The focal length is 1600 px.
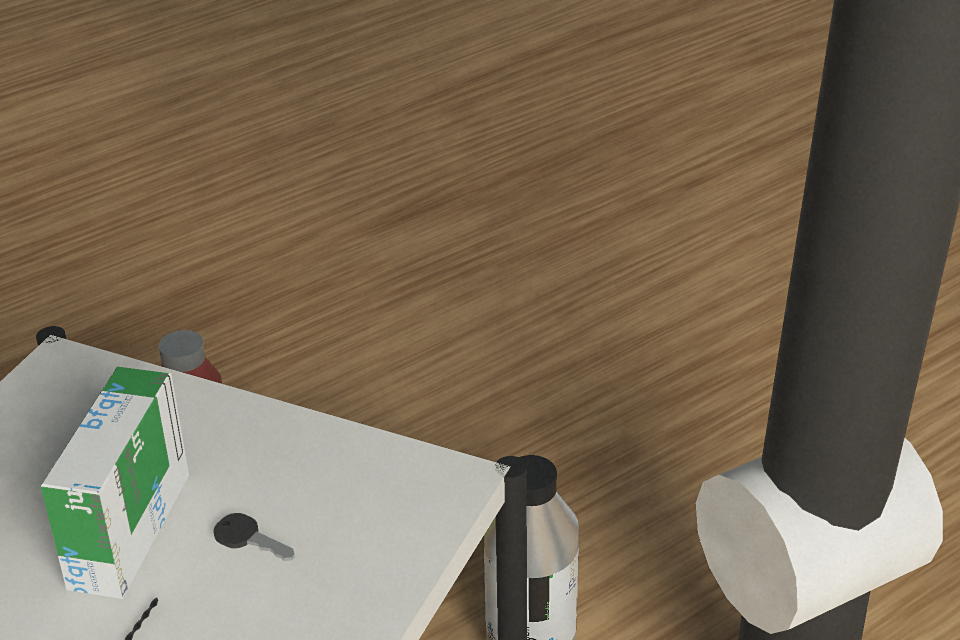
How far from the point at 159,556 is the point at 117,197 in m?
0.72

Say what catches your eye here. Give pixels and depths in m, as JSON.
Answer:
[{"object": "key", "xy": [248, 534], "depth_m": 0.792}]

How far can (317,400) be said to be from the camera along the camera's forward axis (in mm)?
1214

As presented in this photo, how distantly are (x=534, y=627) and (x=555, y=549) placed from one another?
0.06m

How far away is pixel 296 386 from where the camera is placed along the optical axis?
122.8cm

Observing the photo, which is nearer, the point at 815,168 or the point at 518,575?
the point at 815,168

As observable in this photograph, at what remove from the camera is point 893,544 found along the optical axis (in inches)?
31.96

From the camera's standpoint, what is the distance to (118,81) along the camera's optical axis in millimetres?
1624

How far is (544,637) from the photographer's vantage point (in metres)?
0.98

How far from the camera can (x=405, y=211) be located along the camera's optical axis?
142.1 centimetres

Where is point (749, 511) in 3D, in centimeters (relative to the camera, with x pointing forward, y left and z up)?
(80.6, -13.6, -9.7)

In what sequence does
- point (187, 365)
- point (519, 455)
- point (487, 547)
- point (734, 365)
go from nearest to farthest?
point (487, 547)
point (187, 365)
point (519, 455)
point (734, 365)

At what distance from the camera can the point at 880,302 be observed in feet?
2.32

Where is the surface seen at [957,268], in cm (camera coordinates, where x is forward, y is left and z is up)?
(133.5, -39.9, 4.3)

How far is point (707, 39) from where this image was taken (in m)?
1.67

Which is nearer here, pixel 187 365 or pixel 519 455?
pixel 187 365

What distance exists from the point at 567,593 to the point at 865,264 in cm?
35.0

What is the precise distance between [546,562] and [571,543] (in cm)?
2.0
